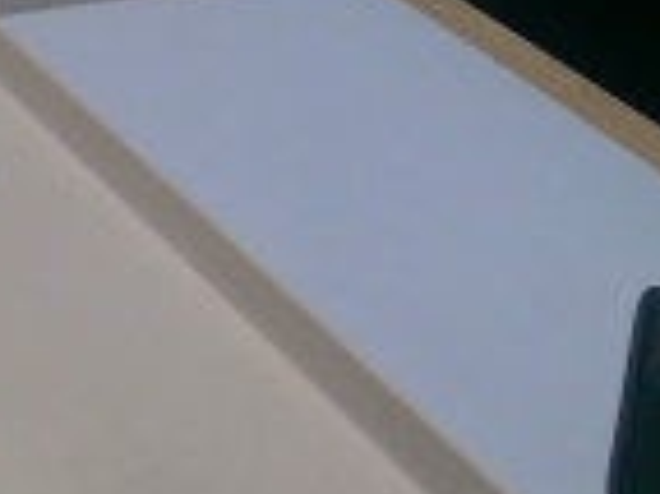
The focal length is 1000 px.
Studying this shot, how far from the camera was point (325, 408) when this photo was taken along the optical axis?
0.254m

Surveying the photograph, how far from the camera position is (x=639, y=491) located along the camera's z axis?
0.307ft

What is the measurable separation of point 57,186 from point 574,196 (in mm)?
206

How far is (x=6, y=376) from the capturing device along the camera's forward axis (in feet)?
0.716

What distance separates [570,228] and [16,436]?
235 millimetres

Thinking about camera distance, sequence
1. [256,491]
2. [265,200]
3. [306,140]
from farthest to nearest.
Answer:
[306,140]
[265,200]
[256,491]

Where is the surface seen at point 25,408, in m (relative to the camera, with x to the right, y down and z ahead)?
(-0.067, 0.036, 0.214)

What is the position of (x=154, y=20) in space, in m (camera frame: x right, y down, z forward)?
(-0.069, -0.088, 0.387)

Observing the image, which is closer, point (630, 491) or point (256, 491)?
point (630, 491)

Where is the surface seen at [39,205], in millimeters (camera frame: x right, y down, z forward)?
(-80, -12, 268)

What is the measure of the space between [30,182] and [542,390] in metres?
0.157

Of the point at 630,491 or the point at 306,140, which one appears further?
the point at 306,140

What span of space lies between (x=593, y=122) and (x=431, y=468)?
285 millimetres

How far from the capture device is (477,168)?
391 millimetres

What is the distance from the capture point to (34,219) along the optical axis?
26.3 centimetres

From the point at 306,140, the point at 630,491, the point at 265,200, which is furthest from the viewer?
the point at 306,140

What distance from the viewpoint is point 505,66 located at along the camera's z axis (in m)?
0.475

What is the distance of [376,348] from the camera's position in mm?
286

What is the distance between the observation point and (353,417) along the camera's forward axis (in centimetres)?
25.3

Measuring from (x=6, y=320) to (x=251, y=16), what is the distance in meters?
0.226

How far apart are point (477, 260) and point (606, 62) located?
146.5 cm

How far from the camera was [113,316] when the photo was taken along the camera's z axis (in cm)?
24.8
